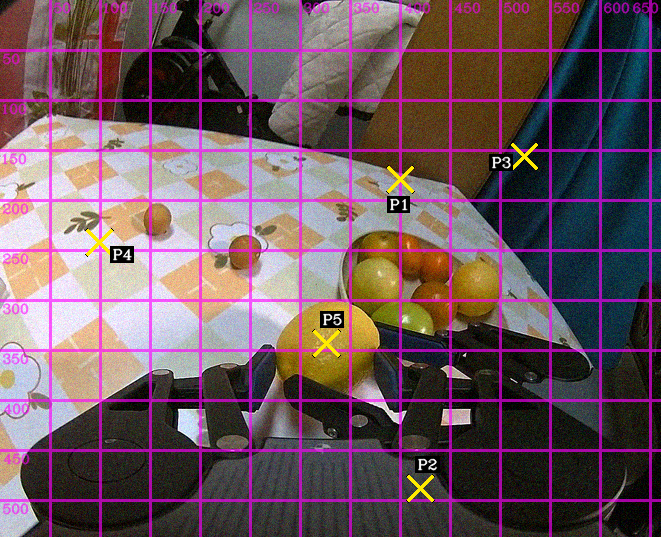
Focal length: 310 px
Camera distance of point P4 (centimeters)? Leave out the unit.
21.2
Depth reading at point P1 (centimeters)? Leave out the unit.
54.7
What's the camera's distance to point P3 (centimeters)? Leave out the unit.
56.2
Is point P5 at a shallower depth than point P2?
No.
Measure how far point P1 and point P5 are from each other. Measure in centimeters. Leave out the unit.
48.0
